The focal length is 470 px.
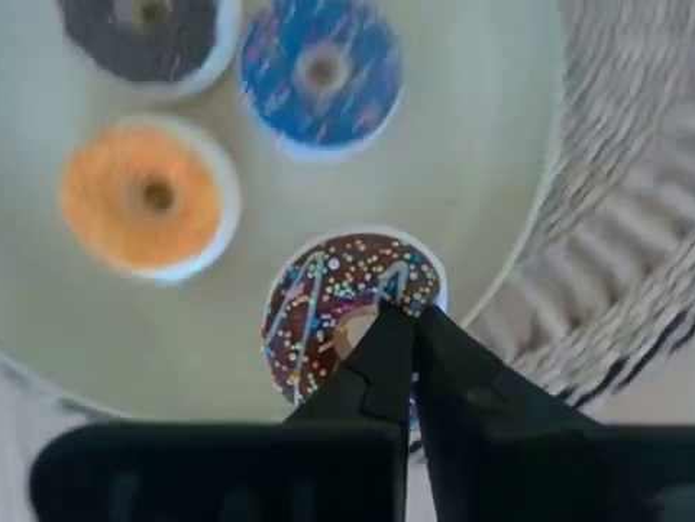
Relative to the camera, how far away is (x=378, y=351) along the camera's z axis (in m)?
0.080

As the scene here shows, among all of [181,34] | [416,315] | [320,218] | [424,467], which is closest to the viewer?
[416,315]

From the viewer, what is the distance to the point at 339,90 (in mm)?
135

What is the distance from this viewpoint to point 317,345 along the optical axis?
0.354 feet

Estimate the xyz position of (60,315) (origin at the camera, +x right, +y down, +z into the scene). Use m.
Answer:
(-0.089, 0.017, 0.148)

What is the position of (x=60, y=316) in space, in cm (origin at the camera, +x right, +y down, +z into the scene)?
(-8.9, 1.7, 14.8)

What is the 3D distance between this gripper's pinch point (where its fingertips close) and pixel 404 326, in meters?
0.018

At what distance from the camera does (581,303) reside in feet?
0.573

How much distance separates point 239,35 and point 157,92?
0.030 m

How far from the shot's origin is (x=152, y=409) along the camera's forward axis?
143mm

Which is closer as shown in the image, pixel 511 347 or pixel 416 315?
pixel 416 315

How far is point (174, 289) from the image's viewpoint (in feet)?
0.519

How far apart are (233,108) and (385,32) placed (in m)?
0.053

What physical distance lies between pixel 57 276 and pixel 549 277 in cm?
16.9

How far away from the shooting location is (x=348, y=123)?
0.449 feet

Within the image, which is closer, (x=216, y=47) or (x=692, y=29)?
(x=216, y=47)

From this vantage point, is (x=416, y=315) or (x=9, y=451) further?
(x=9, y=451)

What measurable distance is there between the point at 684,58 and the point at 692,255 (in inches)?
2.86

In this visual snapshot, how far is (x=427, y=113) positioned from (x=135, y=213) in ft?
0.318

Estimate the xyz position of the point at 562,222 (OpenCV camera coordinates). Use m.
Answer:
(0.079, -0.014, 0.170)

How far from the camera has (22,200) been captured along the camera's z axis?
0.493ft

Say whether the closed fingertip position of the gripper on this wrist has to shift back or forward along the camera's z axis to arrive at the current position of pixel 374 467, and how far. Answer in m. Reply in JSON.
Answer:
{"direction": "back", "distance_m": 0.073}

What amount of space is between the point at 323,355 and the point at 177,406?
0.063 meters

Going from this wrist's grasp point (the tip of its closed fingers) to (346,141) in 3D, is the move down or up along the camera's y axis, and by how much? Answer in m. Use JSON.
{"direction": "up", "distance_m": 0.053}

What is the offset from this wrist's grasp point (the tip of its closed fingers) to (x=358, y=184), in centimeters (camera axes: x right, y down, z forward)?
(-1.1, -4.4, 5.1)

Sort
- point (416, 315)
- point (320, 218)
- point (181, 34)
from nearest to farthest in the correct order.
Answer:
1. point (416, 315)
2. point (181, 34)
3. point (320, 218)

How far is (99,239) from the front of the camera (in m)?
0.137
